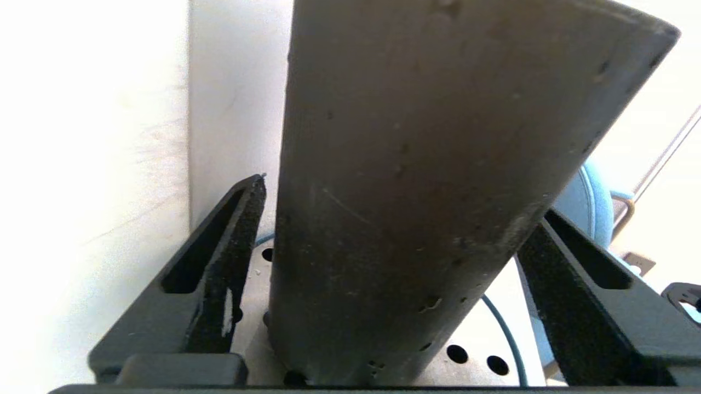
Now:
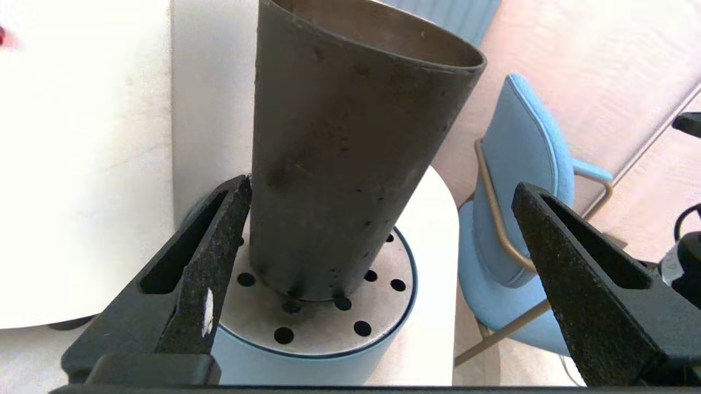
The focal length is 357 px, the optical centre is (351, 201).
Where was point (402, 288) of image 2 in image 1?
[504, 370]
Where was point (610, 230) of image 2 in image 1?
[635, 247]
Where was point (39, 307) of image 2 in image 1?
out of view
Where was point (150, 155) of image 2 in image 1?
[156, 214]
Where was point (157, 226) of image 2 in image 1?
hidden
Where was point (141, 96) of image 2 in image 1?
[142, 125]
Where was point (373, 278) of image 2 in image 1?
[462, 357]
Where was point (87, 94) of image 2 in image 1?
[51, 124]
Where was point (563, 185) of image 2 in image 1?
[601, 206]
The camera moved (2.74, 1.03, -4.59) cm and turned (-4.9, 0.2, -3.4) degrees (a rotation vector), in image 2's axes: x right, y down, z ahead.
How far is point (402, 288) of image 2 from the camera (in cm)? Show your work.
Match in image 1: (504, 370)
Lens distortion: small
Without the rotation = (504, 370) rotated by (4.9, -0.2, 3.4) degrees = (488, 342)
Disparity in x = 488 − 402 = 86 px
Pixels from centre = 488 − 351 = 137 px
Depth = (focal length × move right − pixels from centre × move ahead) ÷ disparity = (357 × 2.74 − 137 × (-4.59)) ÷ 86 = (978.18 − (-628.83)) ÷ 86 = 1607.01 ÷ 86 = 18.7 cm
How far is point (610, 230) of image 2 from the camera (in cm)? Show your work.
Match in image 1: (635, 247)
Lens distortion: small
Without the rotation = (635, 247) rotated by (4.9, -0.2, 3.4) degrees = (628, 233)
Disparity in x = 628 − 610 = 18 px
Pixels from centre = 628 − 351 = 277 px
Depth = (focal length × move right − pixels from centre × move ahead) ÷ disparity = (357 × 2.74 − 277 × (-4.59)) ÷ 18 = (978.18 − (-1271.43)) ÷ 18 = 2249.61 ÷ 18 = 125.0 cm
